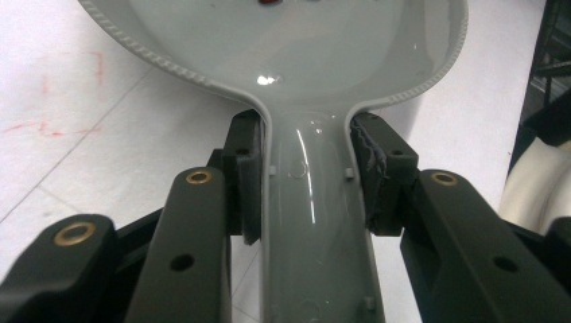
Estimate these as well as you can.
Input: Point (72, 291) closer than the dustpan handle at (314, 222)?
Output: yes
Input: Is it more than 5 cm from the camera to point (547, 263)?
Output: yes
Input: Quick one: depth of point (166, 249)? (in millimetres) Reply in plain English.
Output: The estimated depth of point (166, 249) from the camera is 56 mm.
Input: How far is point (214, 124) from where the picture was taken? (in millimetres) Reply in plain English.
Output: Looking through the camera, point (214, 124) is about 142 mm away.
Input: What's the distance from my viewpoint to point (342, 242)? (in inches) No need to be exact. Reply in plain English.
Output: Point (342, 242) lies at roughly 3 in from the camera.
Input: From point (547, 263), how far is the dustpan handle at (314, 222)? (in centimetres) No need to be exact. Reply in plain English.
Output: The Euclidean distance from point (547, 263) to the dustpan handle at (314, 222) measures 5 cm.
